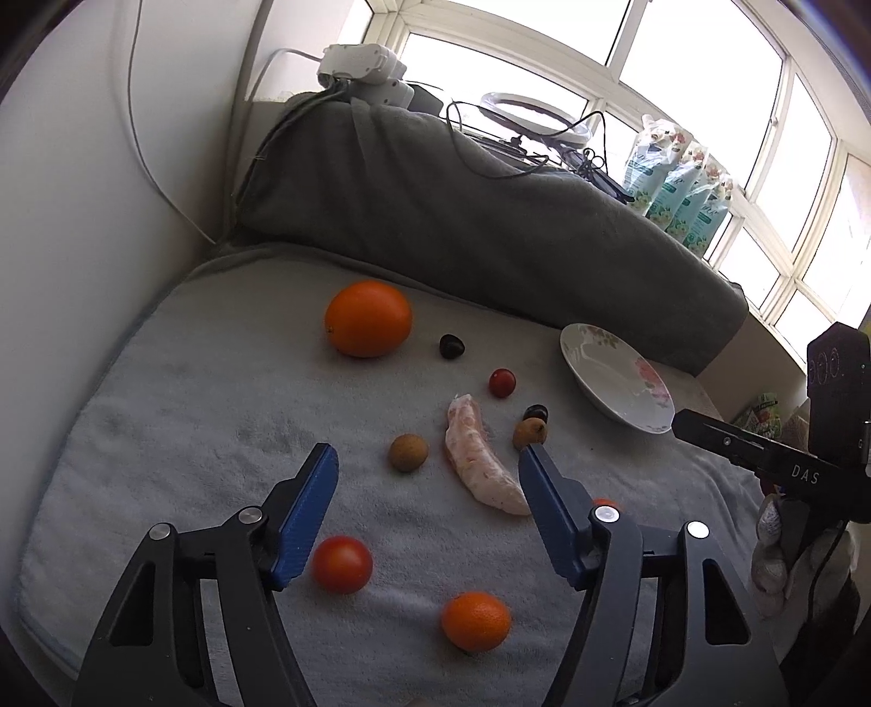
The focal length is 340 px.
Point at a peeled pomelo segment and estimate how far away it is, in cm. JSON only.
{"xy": [478, 461], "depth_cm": 21.4}
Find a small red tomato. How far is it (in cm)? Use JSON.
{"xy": [501, 383], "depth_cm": 29.3}
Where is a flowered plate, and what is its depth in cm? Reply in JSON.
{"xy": [616, 374], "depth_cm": 39.3}
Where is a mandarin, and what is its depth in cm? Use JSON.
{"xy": [475, 622], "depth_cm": 12.5}
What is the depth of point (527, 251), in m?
0.354
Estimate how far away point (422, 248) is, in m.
0.366
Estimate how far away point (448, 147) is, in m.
0.277
